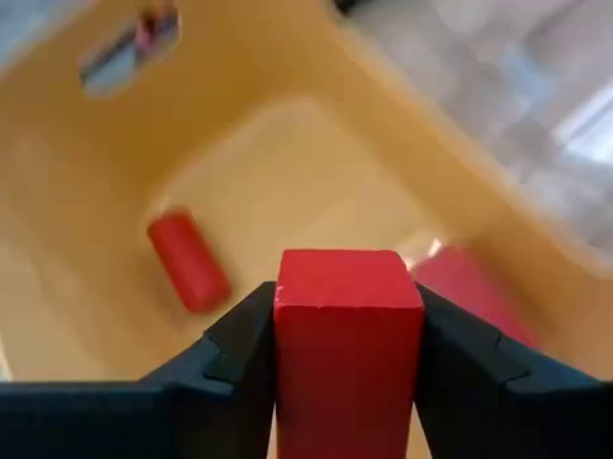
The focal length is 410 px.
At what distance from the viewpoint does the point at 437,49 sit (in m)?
0.273

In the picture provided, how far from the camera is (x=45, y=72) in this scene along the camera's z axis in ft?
0.619

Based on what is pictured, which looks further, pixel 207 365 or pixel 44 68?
pixel 44 68

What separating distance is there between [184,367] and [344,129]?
21.9 centimetres

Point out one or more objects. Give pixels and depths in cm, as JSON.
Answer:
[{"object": "upright red block", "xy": [348, 343], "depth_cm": 7.9}]

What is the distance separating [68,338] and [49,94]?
117mm

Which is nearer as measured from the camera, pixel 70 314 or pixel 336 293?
pixel 336 293

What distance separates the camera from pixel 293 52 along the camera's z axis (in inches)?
9.30

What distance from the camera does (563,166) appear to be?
0.753ft

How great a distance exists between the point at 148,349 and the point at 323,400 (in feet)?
0.521

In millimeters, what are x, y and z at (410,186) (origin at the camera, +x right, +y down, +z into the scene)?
(58, -24, 231)

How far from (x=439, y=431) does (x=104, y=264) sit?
209 mm

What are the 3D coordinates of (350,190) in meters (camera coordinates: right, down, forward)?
(0.026, -0.023, 0.249)

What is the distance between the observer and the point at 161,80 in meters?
0.220

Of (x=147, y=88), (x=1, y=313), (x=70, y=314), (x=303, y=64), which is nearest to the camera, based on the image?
(x=1, y=313)

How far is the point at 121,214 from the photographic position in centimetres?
25.2

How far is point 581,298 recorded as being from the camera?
0.150m

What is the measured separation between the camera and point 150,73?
0.699 ft
